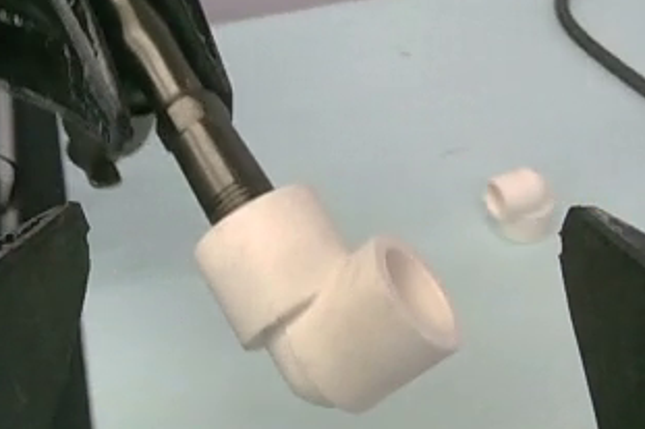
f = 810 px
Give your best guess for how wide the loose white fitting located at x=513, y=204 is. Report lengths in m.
0.047 m
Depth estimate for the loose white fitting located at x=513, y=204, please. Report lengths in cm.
56.7 cm
